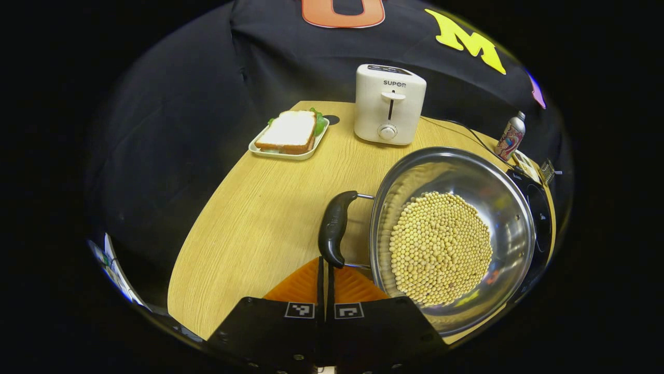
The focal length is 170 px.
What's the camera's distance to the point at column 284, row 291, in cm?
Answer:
Around 8.4 centimetres.
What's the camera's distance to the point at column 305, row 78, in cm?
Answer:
Around 43.0 centimetres.
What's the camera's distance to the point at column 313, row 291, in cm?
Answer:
Around 8.7 centimetres.
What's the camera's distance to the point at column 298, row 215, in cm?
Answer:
Around 20.4 centimetres.
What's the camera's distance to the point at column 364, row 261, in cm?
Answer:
Around 16.6 centimetres.
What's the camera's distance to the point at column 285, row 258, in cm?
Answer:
Around 16.7 centimetres.
